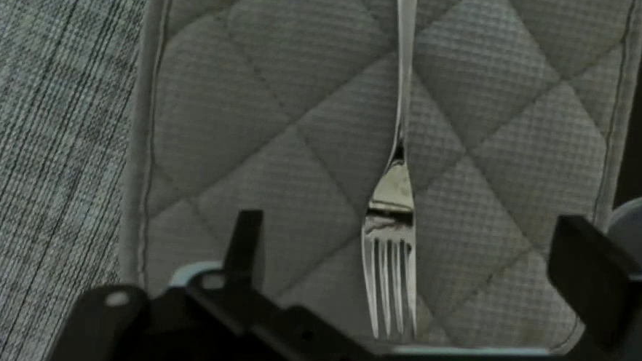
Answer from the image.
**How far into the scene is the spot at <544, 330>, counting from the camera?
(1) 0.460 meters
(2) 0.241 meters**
2

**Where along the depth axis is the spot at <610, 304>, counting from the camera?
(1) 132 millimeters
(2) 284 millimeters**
1

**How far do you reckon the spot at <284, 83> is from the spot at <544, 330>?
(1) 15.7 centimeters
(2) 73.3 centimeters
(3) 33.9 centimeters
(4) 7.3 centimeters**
1

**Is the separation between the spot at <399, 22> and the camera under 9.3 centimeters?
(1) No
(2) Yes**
1

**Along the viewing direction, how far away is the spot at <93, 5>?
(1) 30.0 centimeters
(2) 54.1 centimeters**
1

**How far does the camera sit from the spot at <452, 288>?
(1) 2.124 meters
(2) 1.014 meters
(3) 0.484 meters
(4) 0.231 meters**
4

